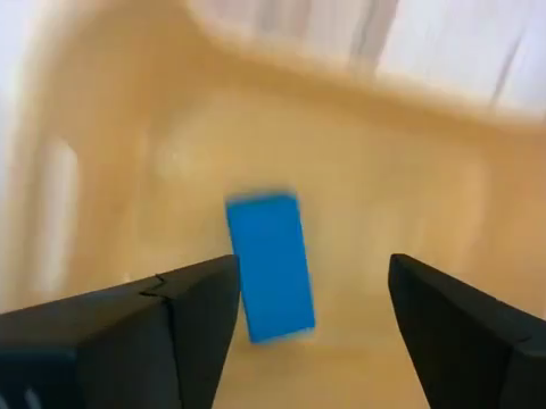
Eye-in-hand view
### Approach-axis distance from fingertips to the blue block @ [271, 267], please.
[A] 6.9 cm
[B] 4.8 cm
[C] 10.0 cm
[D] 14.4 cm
B

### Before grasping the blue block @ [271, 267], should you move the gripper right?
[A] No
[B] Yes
A

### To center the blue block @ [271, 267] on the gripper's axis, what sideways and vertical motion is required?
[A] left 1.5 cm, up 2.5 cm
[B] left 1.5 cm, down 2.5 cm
B

